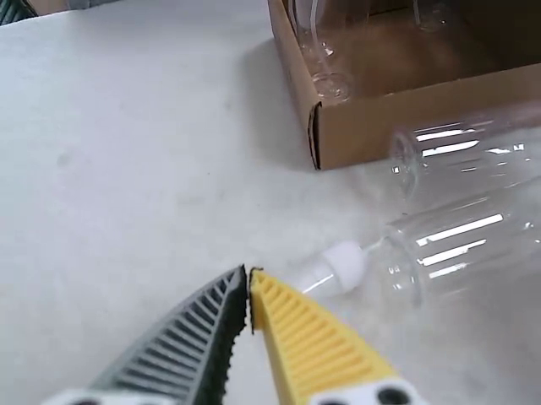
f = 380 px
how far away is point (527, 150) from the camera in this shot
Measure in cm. 26.1
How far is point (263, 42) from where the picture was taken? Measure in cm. 37.4
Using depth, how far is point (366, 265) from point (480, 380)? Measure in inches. 3.1
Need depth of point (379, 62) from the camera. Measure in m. 0.347
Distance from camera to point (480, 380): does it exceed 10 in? no
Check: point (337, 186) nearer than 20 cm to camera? no
